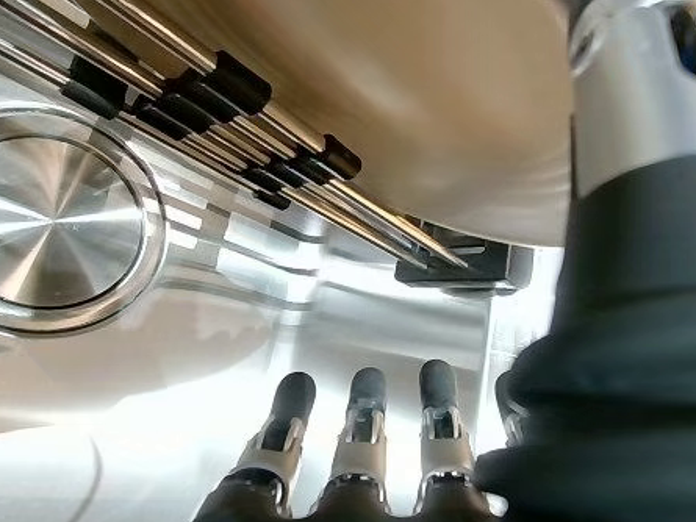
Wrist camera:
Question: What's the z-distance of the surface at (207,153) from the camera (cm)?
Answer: About 20.6 centimetres from the camera.

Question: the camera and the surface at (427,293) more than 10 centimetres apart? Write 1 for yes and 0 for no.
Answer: 1

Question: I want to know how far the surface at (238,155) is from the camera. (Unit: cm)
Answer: 20.6 centimetres or so.

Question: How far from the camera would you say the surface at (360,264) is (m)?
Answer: 0.372 metres or so.

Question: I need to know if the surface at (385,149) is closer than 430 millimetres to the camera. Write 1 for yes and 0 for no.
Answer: 1

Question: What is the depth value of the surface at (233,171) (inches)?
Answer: It's 8.6 inches away.

